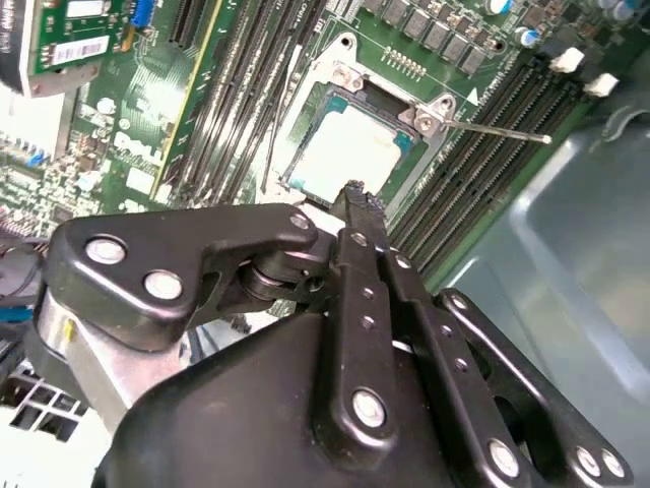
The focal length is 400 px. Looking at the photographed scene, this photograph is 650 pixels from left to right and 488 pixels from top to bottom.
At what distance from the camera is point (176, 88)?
0.197 m

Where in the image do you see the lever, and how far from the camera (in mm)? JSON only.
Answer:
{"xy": [498, 130], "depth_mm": 152}

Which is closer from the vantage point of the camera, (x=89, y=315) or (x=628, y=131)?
(x=89, y=315)

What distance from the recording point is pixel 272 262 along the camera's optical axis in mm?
106

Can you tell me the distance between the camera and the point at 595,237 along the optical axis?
166 mm

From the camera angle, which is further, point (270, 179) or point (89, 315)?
point (270, 179)

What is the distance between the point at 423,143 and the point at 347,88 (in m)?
0.048

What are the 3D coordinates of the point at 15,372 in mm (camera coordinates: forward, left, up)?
(246, 190, -81)

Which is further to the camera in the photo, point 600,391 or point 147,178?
point 147,178

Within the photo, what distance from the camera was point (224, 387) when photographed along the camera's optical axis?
61mm

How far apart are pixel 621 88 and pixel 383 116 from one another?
0.356 ft

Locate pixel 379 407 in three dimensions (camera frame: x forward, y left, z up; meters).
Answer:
(0.063, -0.009, -0.026)

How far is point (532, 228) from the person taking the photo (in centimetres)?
20.3

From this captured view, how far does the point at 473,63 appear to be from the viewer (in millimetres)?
180

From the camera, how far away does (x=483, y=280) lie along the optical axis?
0.713 feet

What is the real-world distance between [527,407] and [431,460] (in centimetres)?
4.2

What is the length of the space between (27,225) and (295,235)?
0.725 feet

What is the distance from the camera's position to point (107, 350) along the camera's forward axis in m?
0.066
